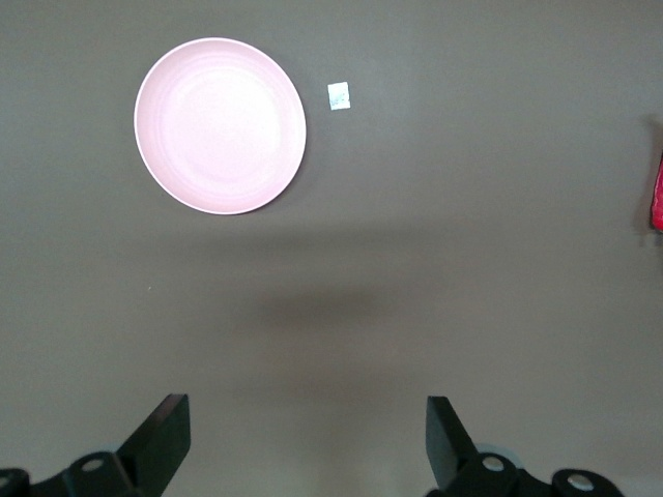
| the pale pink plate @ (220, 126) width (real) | 19.8 centimetres |
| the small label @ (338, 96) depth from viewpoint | 48.7 centimetres |
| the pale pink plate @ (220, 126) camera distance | 48.5 centimetres |
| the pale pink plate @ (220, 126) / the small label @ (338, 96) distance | 14.8 centimetres |
